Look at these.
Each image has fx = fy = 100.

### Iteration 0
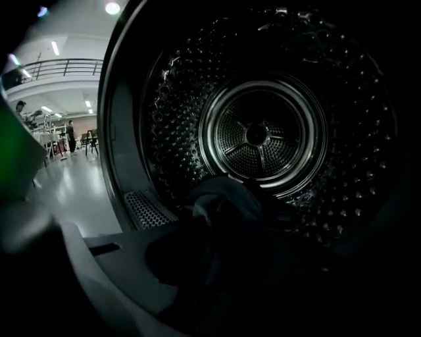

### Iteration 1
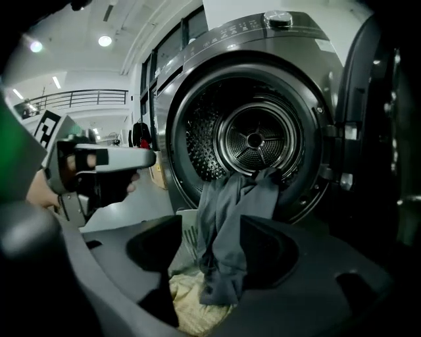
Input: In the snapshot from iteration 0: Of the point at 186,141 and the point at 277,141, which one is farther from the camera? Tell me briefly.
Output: The point at 186,141 is more distant.
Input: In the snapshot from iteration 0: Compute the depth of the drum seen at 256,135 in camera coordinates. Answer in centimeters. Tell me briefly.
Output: Somewhere near 40.8 cm.
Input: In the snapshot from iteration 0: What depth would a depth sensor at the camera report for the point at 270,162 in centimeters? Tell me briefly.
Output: It's roughly 40.1 cm from the lens.
